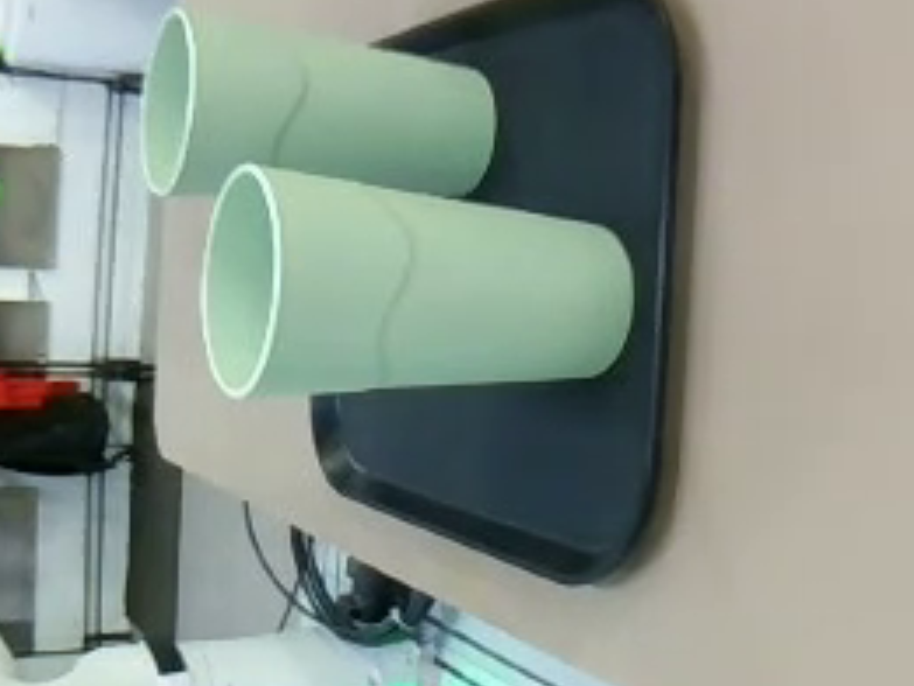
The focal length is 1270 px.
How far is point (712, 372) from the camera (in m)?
0.47
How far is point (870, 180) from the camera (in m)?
0.40
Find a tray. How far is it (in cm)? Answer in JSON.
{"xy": [530, 474], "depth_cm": 58.2}
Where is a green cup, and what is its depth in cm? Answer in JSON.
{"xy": [344, 285], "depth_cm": 44.1}
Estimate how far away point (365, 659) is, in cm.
101.2
